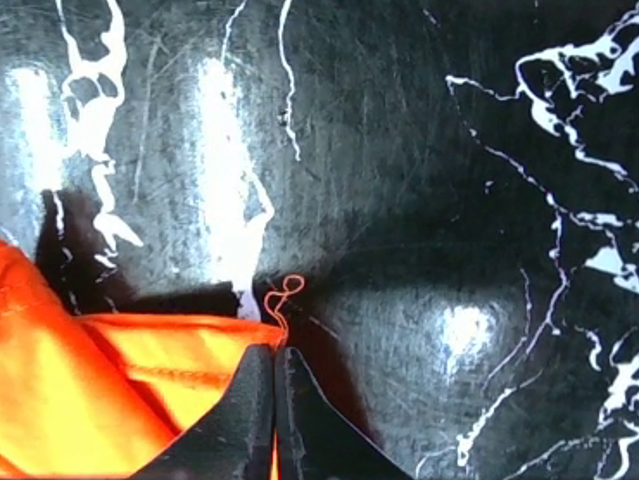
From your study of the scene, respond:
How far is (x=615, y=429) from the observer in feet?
0.516

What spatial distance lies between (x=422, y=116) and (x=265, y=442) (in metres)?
0.078

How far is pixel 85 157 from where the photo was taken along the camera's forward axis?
6.51 inches

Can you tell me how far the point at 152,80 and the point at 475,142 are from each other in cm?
7.2

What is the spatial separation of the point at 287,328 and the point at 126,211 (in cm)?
5.0

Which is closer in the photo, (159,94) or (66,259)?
(159,94)

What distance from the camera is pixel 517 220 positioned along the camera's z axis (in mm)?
144

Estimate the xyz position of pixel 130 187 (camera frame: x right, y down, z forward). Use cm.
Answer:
(-4.7, -1.3, 16.5)

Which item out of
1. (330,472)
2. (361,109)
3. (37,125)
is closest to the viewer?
(330,472)

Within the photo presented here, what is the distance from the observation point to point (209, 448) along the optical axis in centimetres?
8.7

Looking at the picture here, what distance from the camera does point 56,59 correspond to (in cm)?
15.7

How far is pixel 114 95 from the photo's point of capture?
0.157 metres

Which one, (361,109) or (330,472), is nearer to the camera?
(330,472)

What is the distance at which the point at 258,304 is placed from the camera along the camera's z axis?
6.67 inches

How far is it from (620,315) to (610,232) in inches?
0.76

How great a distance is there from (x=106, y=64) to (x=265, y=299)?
0.219 ft

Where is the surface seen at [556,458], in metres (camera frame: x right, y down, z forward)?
(0.057, 0.053, 0.164)

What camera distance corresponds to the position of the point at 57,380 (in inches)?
6.62

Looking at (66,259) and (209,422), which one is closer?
(209,422)

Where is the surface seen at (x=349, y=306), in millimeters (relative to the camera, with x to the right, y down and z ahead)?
(7, 16, 163)

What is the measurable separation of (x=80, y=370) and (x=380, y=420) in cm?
7.8

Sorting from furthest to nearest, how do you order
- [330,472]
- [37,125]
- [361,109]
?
[37,125]
[361,109]
[330,472]

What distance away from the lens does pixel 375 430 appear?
175mm
